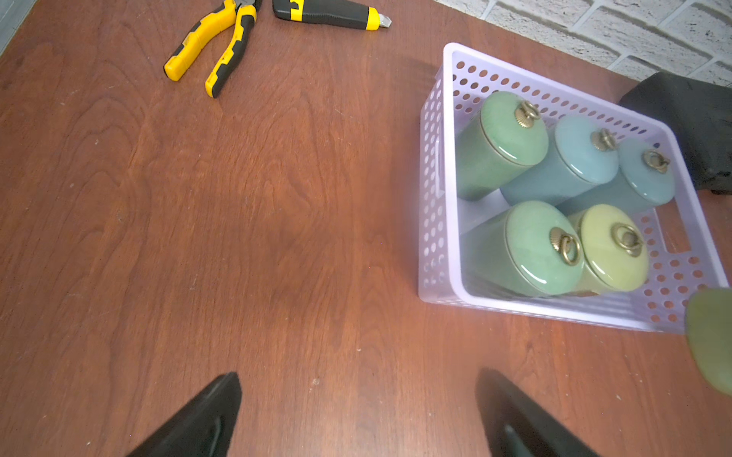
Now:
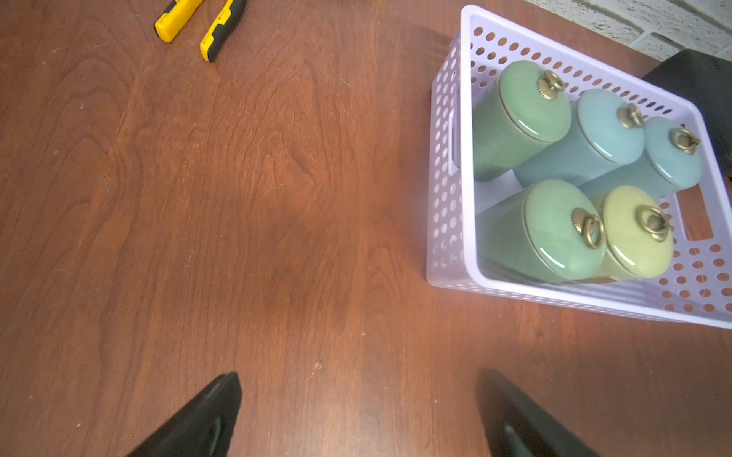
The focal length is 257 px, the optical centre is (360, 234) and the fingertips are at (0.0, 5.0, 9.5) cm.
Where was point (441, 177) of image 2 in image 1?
[430, 199]
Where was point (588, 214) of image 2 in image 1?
[564, 233]
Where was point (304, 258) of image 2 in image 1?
[302, 278]
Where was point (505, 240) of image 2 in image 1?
[490, 258]
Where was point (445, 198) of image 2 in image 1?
[434, 219]
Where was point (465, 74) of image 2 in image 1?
[448, 106]
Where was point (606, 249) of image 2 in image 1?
[585, 264]
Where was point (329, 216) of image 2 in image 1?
[325, 237]
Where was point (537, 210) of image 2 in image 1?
[518, 230]
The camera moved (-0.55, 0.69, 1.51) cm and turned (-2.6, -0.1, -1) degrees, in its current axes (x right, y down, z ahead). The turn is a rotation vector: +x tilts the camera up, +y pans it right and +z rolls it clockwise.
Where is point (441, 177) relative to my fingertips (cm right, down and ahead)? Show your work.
Same point in image 1: (430, 199)
Lens distortion: small, but non-square pixels can throw off triangulation
Depth ≈ 24.7 cm
Right of the camera ≈ 7.8 cm
Down from the camera ≈ -5.1 cm
From the fingertips = (right, down, depth) - fingertips = (7.8, -5.1, 24.7) - (0.0, 5.0, 9.5) = (7.8, -10.1, 15.2) cm
Between the fingers? no
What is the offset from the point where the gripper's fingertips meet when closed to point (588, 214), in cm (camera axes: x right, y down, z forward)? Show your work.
Same point in image 1: (564, 233)
Lens distortion: small
With the camera's turn undone = (564, 233) rotated by (2.6, 0.1, 1) degrees = (565, 225)
Parallax in x = 565 - 588 = -23 px
Pixels from centre = 565 - 360 = 205 px
Depth = (focal length * move right - pixels from centre * move ahead) / parallax = (257 * (-0.55) - 205 * 1.51) / (-23) = (-141.35 - 309.55) / (-23) = -450.9 / (-23) = 19.6 cm
Right of the camera = (x - centre x) * depth / focal length = (588 - 360) * 19.6 / 257 = 17.4 cm
Down from the camera = (y - centre y) * depth / focal length = (214 - 234) * 19.6 / 257 = -1.5 cm
From the fingertips = (right, down, depth) - fingertips = (17.4, -1.5, 19.6) - (0.0, 5.0, 9.5) = (17.4, -6.5, 10.1) cm
Between the fingers? no
